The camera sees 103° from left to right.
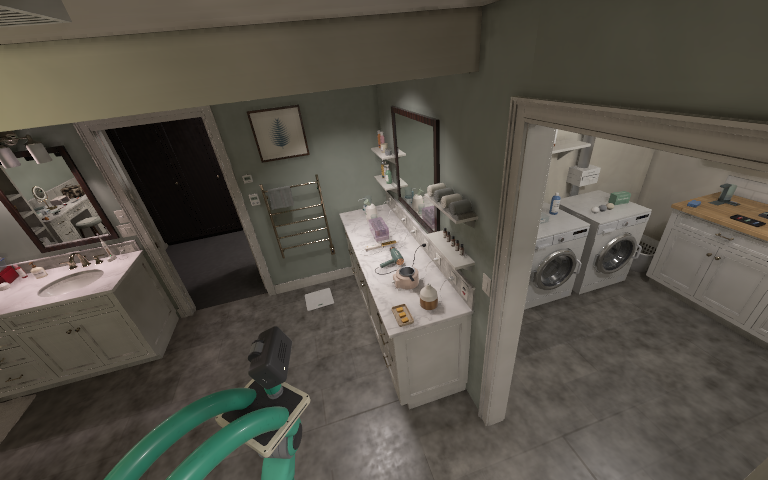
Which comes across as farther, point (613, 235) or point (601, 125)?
point (613, 235)

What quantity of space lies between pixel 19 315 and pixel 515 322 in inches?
142.50

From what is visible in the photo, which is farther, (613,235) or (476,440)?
(613,235)

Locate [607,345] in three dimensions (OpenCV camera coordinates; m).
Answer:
(1.915, 0.904, 2.628)

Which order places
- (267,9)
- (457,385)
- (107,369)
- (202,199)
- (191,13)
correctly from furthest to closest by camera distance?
(202,199)
(107,369)
(457,385)
(267,9)
(191,13)

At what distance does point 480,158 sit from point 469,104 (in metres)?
0.265

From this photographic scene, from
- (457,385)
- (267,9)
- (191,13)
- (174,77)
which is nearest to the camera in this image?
(191,13)

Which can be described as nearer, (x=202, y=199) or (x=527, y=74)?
(x=527, y=74)

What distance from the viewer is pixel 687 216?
2.720m

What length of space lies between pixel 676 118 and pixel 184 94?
1.445 m

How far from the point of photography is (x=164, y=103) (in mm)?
1094

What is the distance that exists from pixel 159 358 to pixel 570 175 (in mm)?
4486

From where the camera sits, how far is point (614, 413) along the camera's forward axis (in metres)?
2.151

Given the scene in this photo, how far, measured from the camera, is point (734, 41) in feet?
1.909

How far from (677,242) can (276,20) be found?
12.023ft

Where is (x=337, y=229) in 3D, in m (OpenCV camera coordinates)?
(-0.533, -0.120, 3.517)

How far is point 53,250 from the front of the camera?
2783mm

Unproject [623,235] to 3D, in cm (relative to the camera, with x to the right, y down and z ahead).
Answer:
(223.8, -4.2, 286.6)

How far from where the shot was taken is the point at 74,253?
2.725 m

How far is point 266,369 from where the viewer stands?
0.807m

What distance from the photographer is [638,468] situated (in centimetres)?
186.7

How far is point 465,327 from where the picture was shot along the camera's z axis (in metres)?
2.035

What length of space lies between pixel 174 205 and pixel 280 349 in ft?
16.152
